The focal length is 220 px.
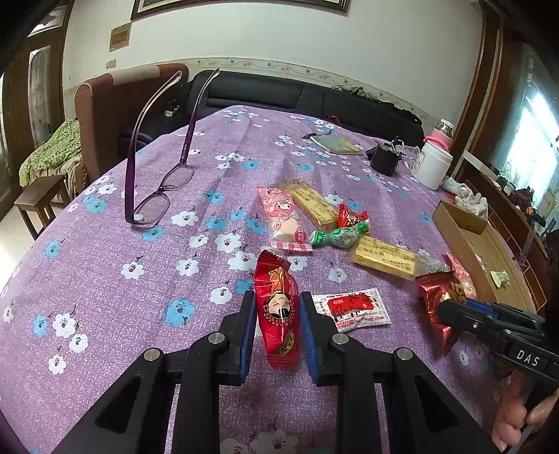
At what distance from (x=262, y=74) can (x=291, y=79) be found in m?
0.24

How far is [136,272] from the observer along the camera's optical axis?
147 millimetres

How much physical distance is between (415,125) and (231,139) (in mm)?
1554

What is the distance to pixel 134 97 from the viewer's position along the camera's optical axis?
863mm

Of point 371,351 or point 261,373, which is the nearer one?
point 371,351

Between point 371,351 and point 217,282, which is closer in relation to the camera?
point 371,351

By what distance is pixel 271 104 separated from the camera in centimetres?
124.2

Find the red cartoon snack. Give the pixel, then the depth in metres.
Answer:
(278,314), 0.106 metres

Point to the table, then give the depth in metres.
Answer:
(105, 265), 0.142 metres

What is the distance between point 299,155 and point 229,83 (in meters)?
1.30

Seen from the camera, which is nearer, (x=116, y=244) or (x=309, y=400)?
(x=309, y=400)

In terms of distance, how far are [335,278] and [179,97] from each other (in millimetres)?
1699

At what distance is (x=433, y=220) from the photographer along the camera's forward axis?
30.1 cm

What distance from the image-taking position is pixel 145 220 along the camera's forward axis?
18.7cm

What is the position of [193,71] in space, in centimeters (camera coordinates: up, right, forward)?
(141.3, -69.1, 127.3)

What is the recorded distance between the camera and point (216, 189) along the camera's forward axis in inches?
9.63

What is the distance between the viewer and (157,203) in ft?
0.68

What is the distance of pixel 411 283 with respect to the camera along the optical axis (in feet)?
0.65

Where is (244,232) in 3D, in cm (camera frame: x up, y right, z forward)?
(0.8, -3.1, 20.2)
